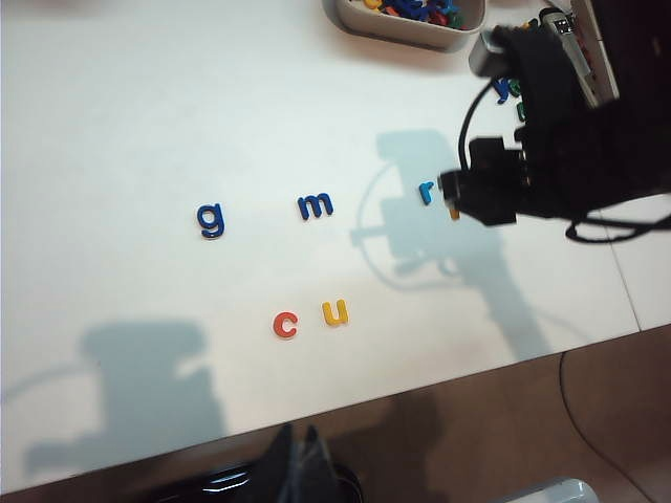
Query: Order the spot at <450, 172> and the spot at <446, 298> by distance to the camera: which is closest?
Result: spot at <450, 172>
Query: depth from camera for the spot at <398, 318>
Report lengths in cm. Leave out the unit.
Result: 48.2
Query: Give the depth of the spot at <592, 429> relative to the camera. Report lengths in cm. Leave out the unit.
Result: 131.5
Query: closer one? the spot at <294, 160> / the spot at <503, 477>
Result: spot at <294, 160>
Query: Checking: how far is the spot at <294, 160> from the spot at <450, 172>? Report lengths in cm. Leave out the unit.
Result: 24.5
